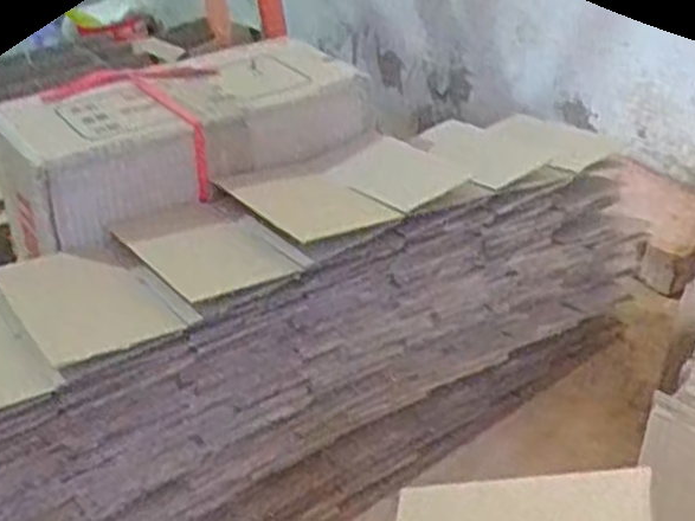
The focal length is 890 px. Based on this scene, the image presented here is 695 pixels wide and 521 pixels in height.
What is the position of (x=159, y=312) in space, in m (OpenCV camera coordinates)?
(-0.146, 0.040, 0.689)

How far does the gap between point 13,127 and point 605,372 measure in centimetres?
54.8

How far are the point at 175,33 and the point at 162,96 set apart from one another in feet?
4.019

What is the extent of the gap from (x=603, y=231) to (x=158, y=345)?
0.389 meters

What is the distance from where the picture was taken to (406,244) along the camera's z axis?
2.021ft

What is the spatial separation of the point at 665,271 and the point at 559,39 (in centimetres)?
33.0

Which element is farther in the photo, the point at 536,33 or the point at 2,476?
the point at 536,33

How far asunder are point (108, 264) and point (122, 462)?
0.542ft

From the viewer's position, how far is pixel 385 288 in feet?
2.026

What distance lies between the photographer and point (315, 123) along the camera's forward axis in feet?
2.303

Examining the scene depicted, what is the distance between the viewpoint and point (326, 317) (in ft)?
1.953

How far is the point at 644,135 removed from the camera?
1027mm

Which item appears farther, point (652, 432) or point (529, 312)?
point (529, 312)

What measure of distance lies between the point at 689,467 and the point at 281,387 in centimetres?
26.7

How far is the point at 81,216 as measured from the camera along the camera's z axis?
0.625m

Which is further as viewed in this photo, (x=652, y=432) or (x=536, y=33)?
(x=536, y=33)

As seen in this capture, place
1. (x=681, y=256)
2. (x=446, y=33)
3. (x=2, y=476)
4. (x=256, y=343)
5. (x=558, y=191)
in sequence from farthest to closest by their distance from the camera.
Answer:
1. (x=446, y=33)
2. (x=681, y=256)
3. (x=558, y=191)
4. (x=256, y=343)
5. (x=2, y=476)

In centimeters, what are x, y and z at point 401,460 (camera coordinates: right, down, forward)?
(4.3, 15.6, 69.4)

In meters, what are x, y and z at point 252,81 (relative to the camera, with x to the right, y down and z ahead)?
(-0.077, -0.145, 0.717)

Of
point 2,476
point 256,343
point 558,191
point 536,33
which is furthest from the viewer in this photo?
point 536,33

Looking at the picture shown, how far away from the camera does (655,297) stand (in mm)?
888

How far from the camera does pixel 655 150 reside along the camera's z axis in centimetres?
102.4

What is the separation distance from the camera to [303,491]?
640 mm
